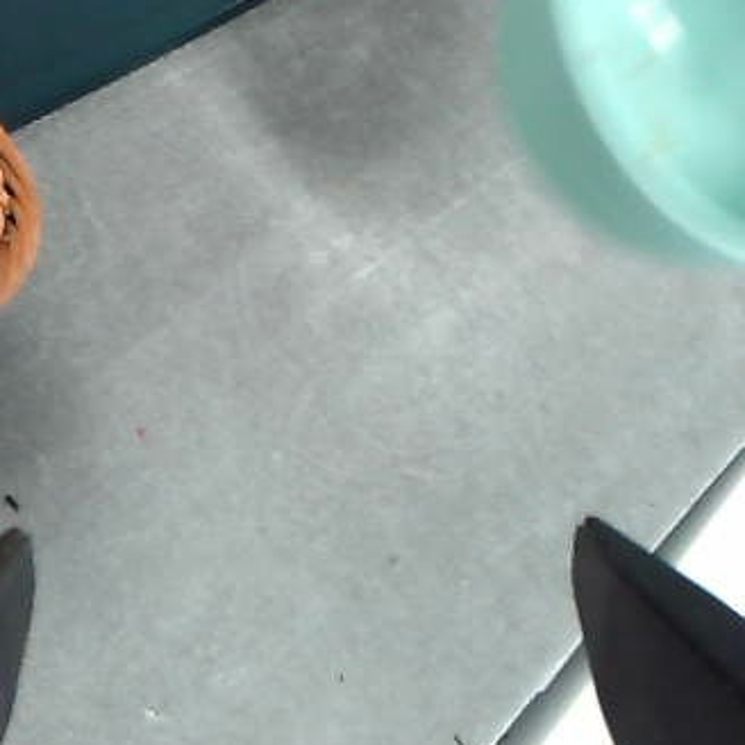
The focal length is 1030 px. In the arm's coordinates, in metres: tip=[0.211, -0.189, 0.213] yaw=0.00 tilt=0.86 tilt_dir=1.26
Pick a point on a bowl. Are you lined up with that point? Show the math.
Bowl: pixel (712, 32)
Spot straight below the gripper: (81, 695)
Error right in the picture ≈ 0.145 m
Error up in the picture ≈ 0.172 m
Picture right, in the arm's axes = (cos(yaw), sin(yaw)) = (cos(0.00), sin(0.00)) = (1.000, 0.000)
Picture up, in the arm's axes = (-sin(yaw), cos(yaw)) = (0.000, 1.000)
Move = error right × picture right + error up × picture up = 0.145 × (1.000, 0.000) + 0.172 × (0.000, 1.000) = (0.145, 0.172) m
New position = tip + move = (0.211, -0.189) + (0.145, 0.172) = (0.356, -0.017) m
Length of the move = √(0.145² + 0.172²) = 0.225 m
Lined up (within 0.02 m)? 0.225 ≥ 0.02, so no
